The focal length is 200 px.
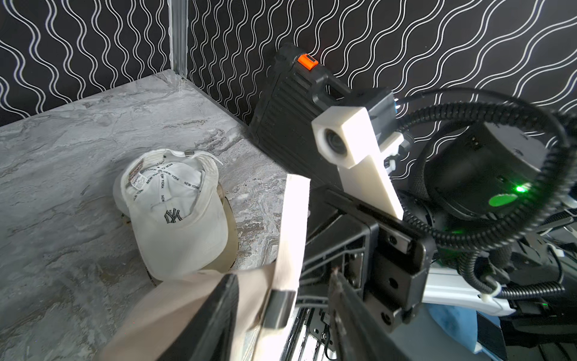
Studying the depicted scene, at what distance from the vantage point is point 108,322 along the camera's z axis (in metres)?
0.32

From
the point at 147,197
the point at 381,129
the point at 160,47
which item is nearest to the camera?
the point at 381,129

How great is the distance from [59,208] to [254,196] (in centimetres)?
37.3

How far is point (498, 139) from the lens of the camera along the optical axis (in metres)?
0.15

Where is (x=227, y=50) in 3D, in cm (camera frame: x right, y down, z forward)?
(-17.4, -34.1, 61.4)

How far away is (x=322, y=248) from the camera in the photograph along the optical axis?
13.2cm

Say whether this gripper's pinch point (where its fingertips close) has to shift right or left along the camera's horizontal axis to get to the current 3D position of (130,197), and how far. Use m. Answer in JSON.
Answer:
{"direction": "left", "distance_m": 0.274}

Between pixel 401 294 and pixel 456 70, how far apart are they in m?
0.42

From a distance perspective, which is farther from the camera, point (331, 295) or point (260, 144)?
point (260, 144)

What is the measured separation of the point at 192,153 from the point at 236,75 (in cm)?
30.9

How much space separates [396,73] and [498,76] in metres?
0.16

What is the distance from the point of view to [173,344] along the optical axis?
0.06 m

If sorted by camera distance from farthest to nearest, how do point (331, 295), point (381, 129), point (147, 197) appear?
point (147, 197) > point (381, 129) > point (331, 295)

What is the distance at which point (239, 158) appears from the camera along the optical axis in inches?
23.23

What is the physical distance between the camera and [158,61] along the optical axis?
66.1 cm

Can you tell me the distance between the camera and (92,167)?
1.395ft

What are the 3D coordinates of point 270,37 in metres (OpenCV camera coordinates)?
(-0.035, -0.323, 0.522)

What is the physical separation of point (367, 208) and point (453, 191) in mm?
91

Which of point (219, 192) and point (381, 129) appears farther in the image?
point (219, 192)

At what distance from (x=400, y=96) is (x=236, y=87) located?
487mm

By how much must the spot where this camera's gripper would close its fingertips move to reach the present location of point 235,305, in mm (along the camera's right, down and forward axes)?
(-22, 7, -4)

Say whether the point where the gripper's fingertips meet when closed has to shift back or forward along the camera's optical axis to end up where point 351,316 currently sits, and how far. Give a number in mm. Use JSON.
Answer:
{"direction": "back", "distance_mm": 28}

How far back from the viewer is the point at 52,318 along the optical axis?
0.971ft

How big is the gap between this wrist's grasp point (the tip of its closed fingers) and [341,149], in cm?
8.4

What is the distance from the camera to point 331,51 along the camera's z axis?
46.4 centimetres

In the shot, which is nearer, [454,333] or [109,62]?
[454,333]

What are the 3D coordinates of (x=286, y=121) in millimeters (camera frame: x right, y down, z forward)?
(7, -121, 525)
